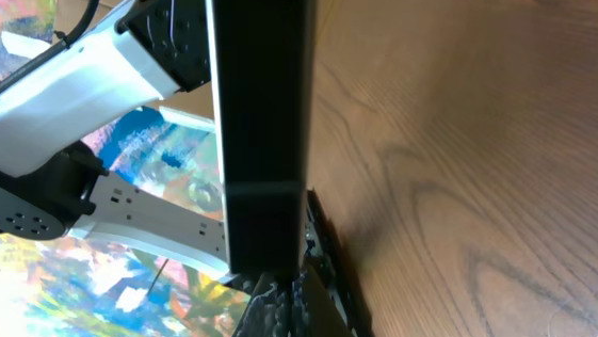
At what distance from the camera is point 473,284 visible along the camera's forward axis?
0.316m

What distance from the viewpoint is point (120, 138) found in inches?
36.88

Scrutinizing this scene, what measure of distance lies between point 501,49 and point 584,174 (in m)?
0.155

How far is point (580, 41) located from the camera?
285mm

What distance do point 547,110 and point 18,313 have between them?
1616mm

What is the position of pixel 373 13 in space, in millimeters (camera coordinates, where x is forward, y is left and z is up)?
(633, -135, 282)

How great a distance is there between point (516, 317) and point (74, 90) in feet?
1.243

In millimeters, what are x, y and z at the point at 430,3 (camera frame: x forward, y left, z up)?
(482, -180, 227)

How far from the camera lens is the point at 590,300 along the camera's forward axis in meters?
0.238

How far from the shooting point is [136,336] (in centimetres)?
136.8

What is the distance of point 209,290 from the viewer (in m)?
1.309

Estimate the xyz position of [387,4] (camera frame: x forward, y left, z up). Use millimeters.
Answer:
(594, -150, 279)

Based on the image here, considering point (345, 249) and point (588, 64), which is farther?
point (345, 249)

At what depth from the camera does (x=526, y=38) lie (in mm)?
330

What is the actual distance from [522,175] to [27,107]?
15.98 inches

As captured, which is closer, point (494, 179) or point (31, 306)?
point (494, 179)

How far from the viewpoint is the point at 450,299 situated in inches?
13.17

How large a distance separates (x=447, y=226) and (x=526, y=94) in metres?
0.142

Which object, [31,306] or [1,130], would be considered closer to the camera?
[1,130]

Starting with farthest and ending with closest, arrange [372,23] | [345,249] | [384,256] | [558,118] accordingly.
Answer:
[372,23], [345,249], [384,256], [558,118]

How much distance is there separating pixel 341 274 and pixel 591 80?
1.153 ft

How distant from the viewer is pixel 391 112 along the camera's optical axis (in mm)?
503

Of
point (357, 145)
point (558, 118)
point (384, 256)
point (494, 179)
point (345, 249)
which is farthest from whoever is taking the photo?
point (357, 145)
